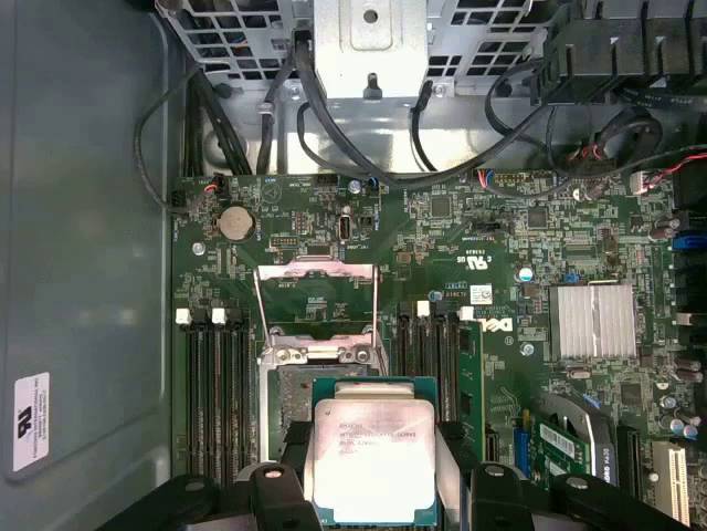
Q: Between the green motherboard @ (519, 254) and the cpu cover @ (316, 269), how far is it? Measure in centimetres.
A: 12.2 centimetres
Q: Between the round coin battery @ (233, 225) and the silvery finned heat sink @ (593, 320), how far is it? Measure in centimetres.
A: 21.5 centimetres
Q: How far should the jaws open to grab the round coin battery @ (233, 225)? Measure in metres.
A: 0.022 metres
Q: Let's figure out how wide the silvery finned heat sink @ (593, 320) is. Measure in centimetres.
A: 4.6 centimetres
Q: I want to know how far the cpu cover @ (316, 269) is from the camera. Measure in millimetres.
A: 262 millimetres
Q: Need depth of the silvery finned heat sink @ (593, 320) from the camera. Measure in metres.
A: 0.248 metres
